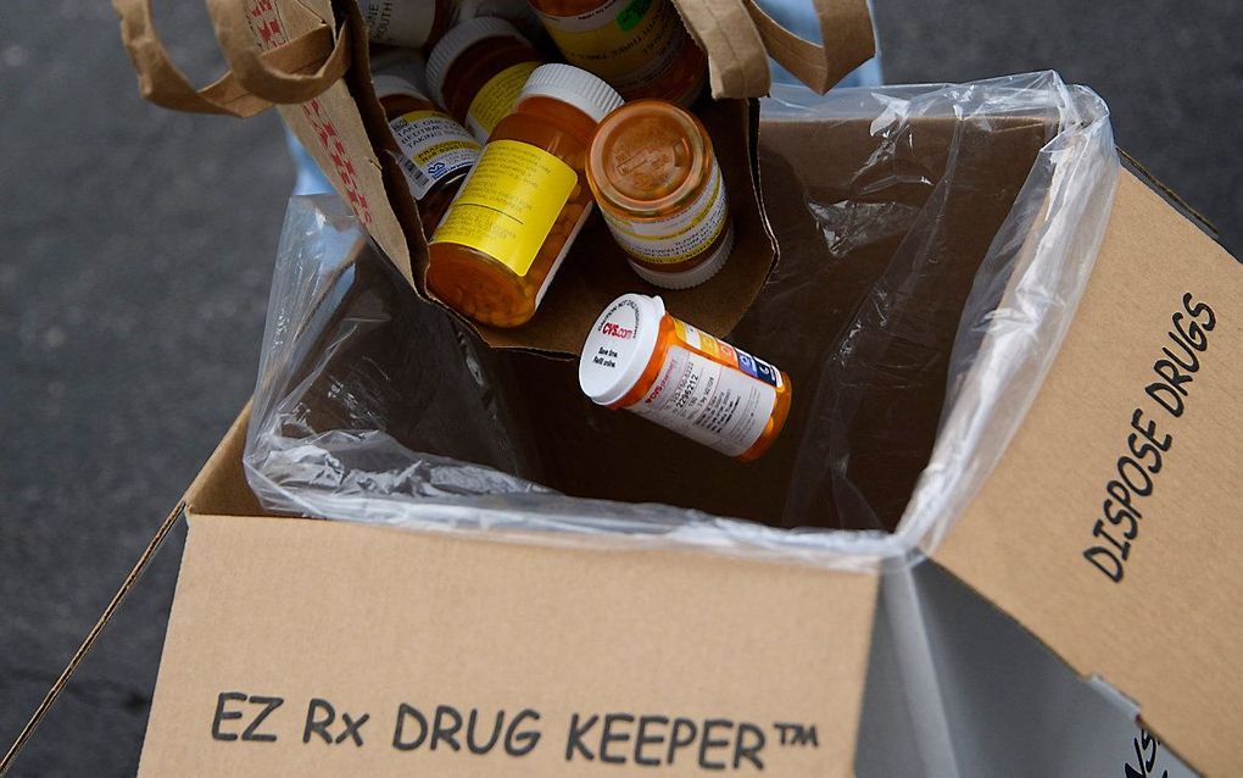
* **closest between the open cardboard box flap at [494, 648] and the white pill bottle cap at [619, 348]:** the open cardboard box flap
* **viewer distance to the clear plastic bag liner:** 27 inches
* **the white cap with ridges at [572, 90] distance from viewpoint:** 24 inches
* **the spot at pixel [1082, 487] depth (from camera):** 20 inches
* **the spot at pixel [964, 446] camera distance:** 20 inches
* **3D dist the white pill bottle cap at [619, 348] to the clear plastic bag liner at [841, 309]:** 5 inches
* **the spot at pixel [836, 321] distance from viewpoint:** 27 inches
